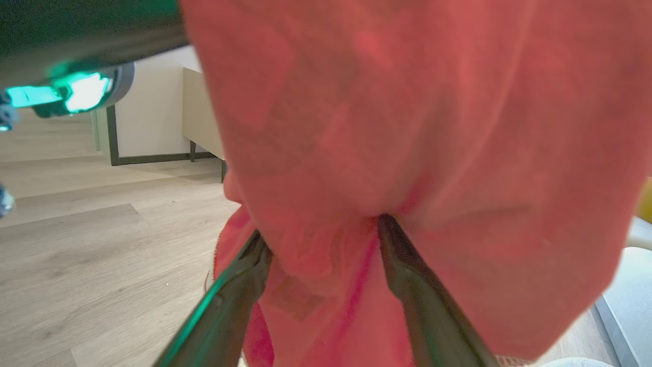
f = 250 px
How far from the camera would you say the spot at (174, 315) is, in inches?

around 24.4 in

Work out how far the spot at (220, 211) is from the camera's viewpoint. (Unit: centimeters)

around 107.0 cm

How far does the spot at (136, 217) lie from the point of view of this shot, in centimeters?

around 90.7 cm

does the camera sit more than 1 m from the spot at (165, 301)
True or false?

false

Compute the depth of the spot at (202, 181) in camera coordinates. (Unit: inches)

around 49.8 in

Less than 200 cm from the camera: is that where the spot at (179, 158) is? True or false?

true

